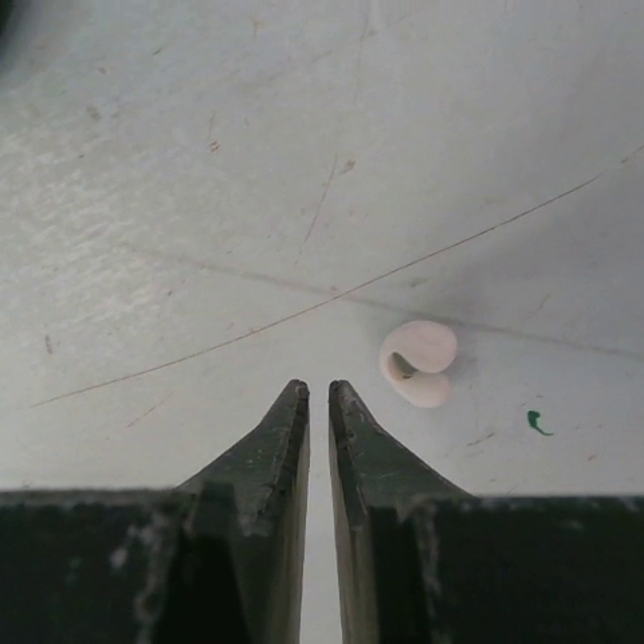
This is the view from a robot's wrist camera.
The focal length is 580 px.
The Euclidean distance from the gripper fingertips to the white earbud is 1.8 inches.
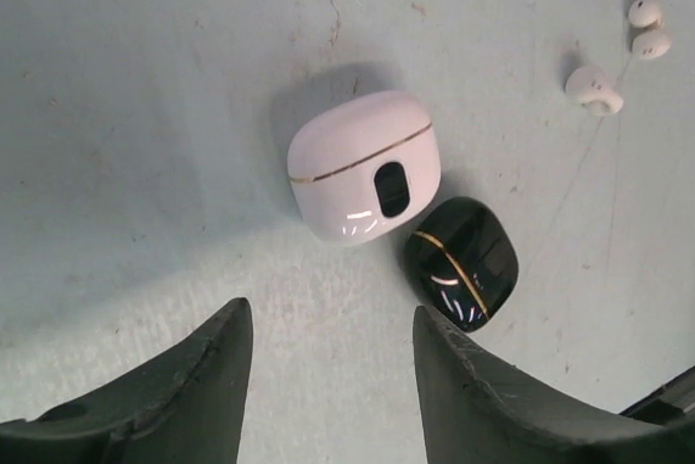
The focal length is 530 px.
The Euclidean distance from the gripper fingertips to the glossy black rounded case at (461, 256) is 2.7 inches.
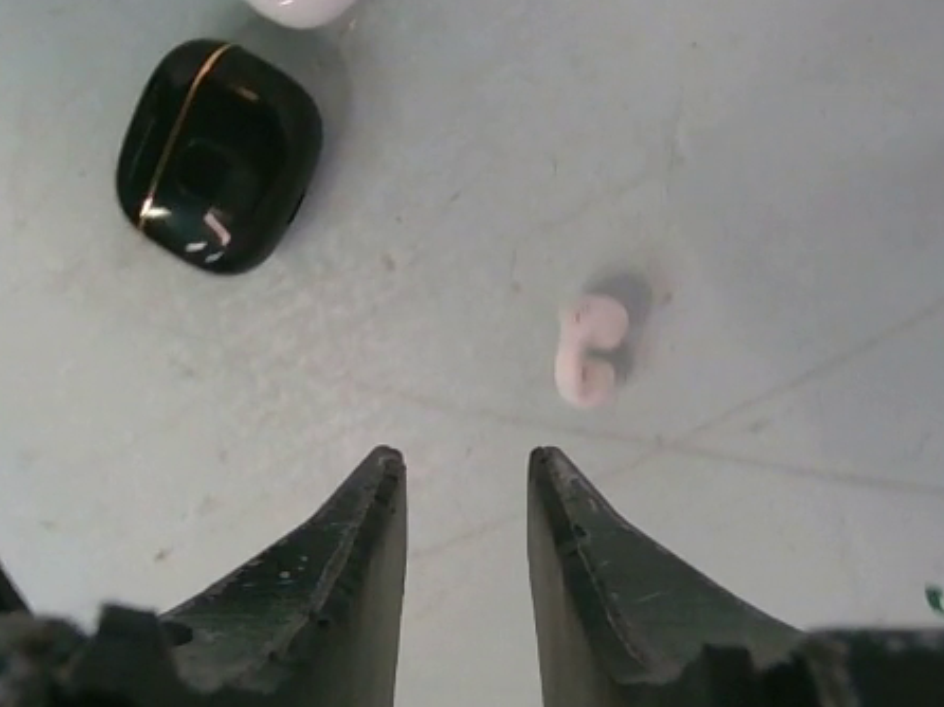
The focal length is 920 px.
The Euclidean distance from the gripper fingertips to the white earbud at (593, 322) is 3.2 inches.
